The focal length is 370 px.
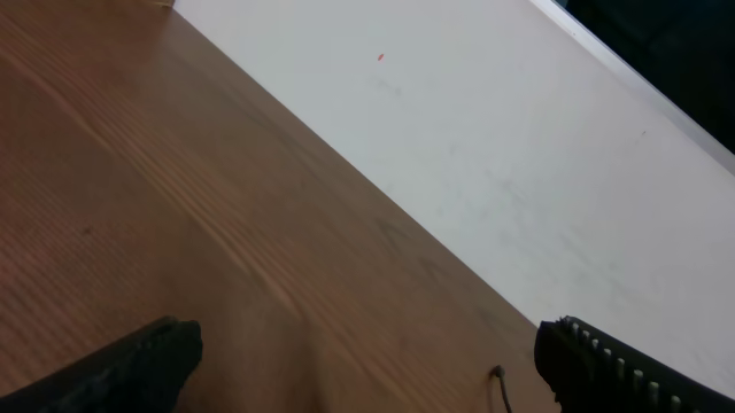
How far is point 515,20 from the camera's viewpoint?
506 millimetres

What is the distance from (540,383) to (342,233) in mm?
335

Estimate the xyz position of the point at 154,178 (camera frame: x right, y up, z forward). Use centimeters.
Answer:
(-19.4, 2.6, 33.3)

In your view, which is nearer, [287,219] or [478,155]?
[287,219]

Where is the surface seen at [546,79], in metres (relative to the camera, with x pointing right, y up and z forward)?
(0.245, 0.178, 0.517)

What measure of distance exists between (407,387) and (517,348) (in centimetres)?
26.3

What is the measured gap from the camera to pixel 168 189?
33.4cm

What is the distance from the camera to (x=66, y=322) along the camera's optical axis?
21.1 centimetres

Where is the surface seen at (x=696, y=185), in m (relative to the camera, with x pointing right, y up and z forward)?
(0.449, 0.030, 0.508)

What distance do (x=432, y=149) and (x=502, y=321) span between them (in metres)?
0.28

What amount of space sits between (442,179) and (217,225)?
1.201ft

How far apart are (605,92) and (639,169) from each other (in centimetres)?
11.9

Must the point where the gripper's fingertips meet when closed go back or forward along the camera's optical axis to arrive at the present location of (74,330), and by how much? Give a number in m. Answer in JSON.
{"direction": "forward", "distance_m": 0.116}

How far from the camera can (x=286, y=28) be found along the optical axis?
59.3 cm

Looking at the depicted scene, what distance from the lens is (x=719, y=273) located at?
1.747 ft

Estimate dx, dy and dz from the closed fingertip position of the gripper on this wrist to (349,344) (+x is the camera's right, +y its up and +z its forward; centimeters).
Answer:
(-1.8, -9.1, 24.2)

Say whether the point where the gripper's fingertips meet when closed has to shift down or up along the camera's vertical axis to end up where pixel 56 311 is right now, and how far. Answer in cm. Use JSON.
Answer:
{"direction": "down", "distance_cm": 2.7}

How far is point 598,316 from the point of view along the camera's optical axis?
595mm

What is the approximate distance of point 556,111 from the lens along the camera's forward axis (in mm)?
526

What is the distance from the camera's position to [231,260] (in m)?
0.32

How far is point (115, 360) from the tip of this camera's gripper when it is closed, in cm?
5.4

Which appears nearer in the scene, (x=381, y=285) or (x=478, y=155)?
(x=381, y=285)

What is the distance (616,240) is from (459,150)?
0.27 metres

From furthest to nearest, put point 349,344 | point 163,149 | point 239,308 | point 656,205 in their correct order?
point 656,205 > point 163,149 > point 349,344 > point 239,308

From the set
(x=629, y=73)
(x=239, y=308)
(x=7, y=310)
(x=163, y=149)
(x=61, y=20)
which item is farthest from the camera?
(x=629, y=73)

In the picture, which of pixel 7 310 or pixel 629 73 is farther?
pixel 629 73

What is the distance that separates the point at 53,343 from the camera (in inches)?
7.93
